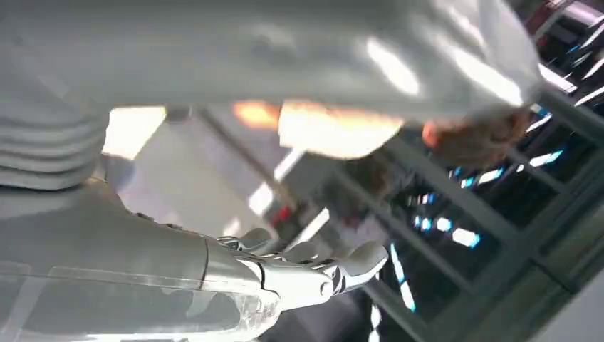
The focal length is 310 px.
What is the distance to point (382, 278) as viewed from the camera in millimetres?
2933

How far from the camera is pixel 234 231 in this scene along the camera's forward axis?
985mm

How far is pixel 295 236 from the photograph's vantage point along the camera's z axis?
91.3cm
